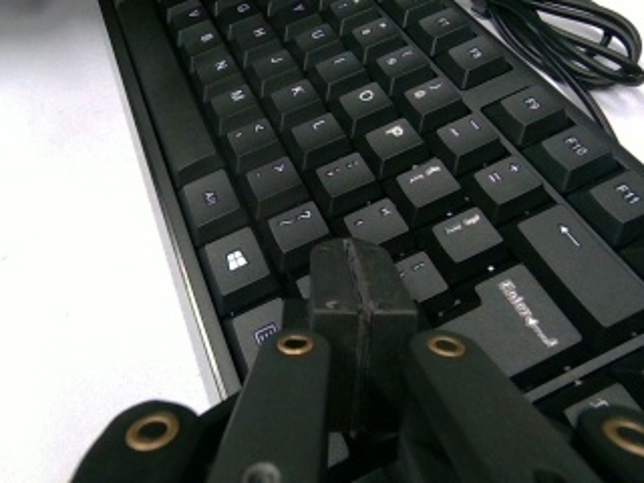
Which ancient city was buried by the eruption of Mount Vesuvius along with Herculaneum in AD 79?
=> Pompeii
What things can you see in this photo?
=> A black keyboard, a coiled black cable, a white surface and a black gripper are in view.
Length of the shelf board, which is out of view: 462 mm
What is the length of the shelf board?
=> The shelf board is 462 mm long.
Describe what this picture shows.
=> A black gripper with brass-coloured rings at its joints is held over a black keyboard on a white surface, with a coiled black cable near the top right corner.
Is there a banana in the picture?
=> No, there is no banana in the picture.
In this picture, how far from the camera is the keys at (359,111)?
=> 139 mm
